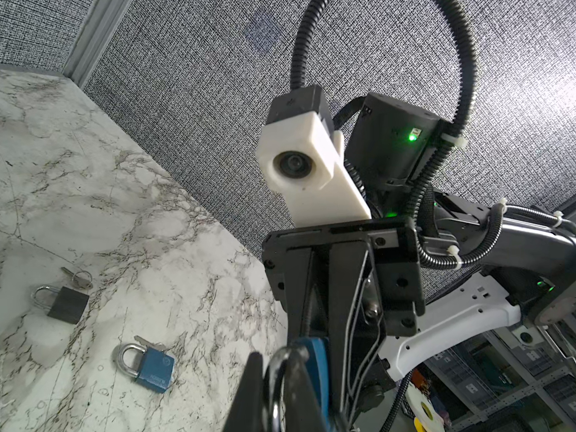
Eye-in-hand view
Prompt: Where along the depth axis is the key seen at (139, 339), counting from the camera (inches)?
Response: Roughly 12.8 inches

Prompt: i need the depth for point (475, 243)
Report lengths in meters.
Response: Roughly 0.289 meters

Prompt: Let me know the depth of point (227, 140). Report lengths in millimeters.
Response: Roughly 658 millimeters

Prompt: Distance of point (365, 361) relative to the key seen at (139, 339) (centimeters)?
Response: Roughly 28.3 centimeters

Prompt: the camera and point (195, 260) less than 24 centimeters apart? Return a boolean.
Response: False

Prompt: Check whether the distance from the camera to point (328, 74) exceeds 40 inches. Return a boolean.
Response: False

